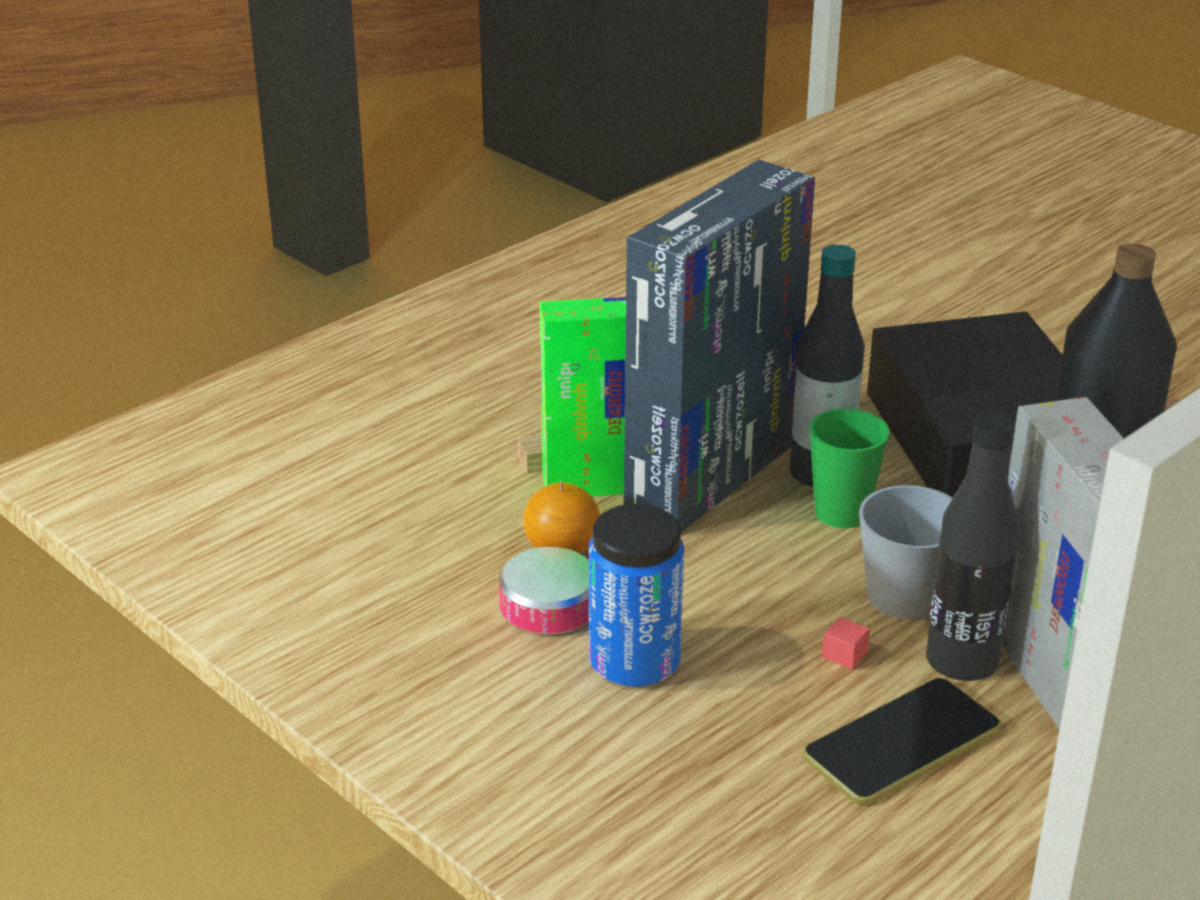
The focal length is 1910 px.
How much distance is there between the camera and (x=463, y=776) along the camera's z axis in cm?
145.4

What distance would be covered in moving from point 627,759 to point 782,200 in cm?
50.9

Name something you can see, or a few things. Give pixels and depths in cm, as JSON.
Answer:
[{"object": "box", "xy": [714, 338], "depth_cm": 164.2}, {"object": "phone", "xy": [901, 740], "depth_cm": 147.6}]

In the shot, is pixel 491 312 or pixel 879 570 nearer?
pixel 879 570

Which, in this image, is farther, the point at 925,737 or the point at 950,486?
the point at 950,486

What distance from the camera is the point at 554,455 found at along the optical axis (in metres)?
1.734

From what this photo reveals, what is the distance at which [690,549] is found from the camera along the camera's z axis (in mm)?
1697

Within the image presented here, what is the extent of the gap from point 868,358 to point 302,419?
58.2cm

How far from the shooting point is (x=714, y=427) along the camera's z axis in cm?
169.8

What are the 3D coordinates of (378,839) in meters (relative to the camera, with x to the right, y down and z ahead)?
(-0.275, 0.483, 2.368)

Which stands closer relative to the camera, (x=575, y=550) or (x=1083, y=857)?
(x=1083, y=857)

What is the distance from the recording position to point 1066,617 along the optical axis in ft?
4.785

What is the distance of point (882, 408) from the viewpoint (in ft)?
6.149

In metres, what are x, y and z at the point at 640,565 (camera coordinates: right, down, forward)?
(0.031, 0.089, 1.470)

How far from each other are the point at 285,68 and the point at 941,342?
1887mm

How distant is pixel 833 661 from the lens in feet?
5.139

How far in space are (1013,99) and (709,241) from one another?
3.609ft

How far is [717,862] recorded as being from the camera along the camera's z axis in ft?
4.526
